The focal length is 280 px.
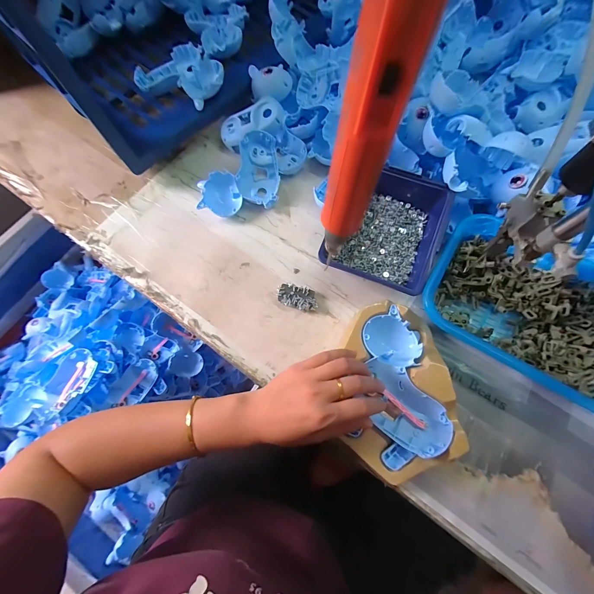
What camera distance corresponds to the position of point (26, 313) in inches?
35.35

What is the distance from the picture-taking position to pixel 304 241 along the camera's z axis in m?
0.448

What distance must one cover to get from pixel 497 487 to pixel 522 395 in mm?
117

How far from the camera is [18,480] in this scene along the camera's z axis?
0.816ft

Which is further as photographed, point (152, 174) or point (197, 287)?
point (152, 174)

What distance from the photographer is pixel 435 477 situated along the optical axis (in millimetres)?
336

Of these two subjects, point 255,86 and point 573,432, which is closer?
point 573,432

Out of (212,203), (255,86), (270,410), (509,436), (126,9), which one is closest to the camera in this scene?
(270,410)

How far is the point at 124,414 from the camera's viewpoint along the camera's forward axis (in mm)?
308

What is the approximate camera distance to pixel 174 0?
1.719 ft

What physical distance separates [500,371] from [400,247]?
0.212m

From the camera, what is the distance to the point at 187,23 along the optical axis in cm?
53.8

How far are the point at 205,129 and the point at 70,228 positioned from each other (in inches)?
11.04

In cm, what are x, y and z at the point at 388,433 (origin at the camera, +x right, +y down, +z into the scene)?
(10.3, 15.5, 31.8)

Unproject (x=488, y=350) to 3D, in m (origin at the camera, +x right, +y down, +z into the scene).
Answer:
(0.239, 0.067, 0.351)

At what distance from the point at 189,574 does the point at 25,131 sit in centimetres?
77.8

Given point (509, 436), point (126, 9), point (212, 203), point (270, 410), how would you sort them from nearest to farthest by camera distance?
point (270, 410), point (509, 436), point (212, 203), point (126, 9)

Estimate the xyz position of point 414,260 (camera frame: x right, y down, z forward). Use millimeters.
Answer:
(169, -52, 403)

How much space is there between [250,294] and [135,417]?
203mm

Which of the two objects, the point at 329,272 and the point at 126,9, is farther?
the point at 126,9

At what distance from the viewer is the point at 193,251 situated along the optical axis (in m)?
0.439

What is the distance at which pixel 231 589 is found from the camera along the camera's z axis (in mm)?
195

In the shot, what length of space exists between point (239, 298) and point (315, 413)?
208 mm
